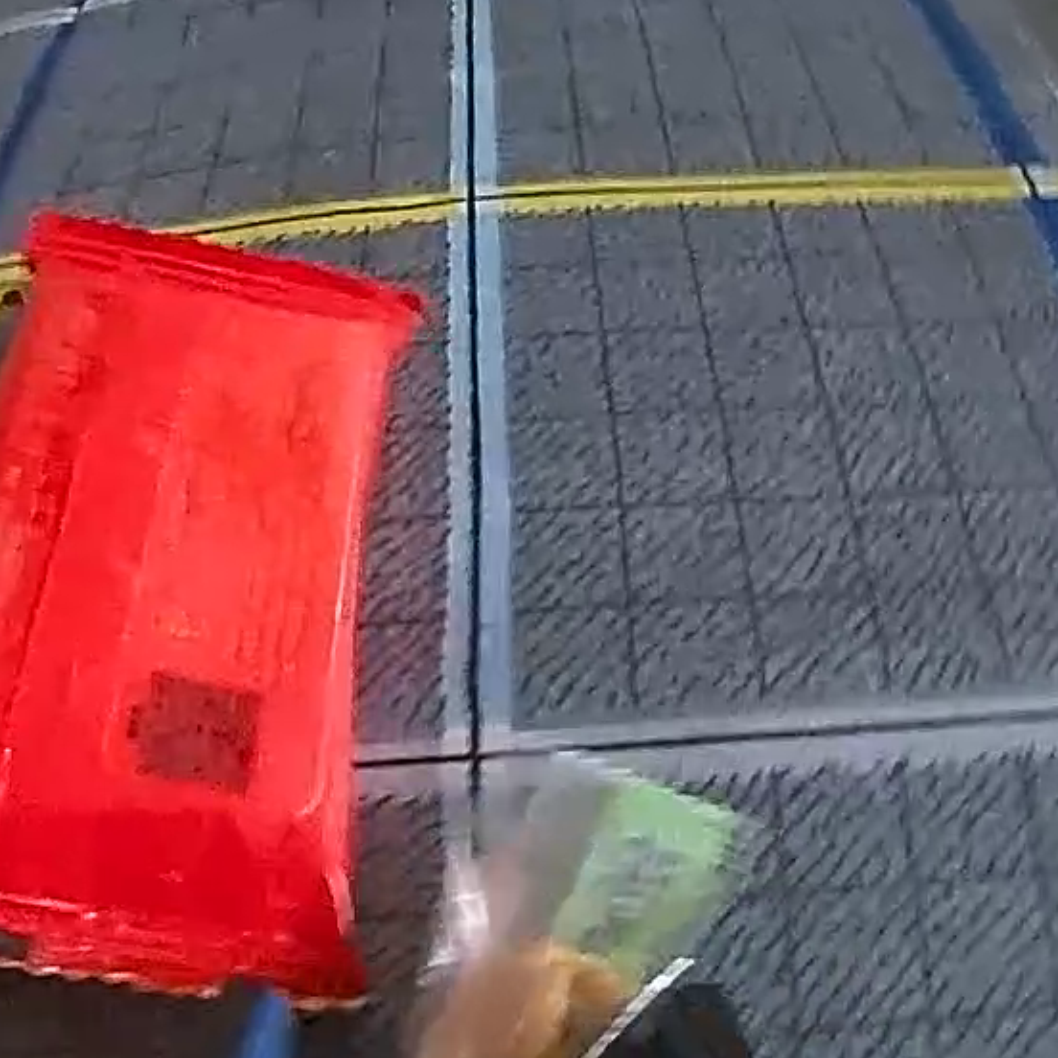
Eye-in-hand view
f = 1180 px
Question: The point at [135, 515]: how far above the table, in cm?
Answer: 2.3

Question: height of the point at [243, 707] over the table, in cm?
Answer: 1.8

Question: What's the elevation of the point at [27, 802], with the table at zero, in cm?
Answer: 2.8

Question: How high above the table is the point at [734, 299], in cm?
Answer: 0.0

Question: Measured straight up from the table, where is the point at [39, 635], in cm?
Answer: 2.7

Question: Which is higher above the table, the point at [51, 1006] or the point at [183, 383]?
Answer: point at [183, 383]

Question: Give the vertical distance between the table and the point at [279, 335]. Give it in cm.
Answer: 1.6

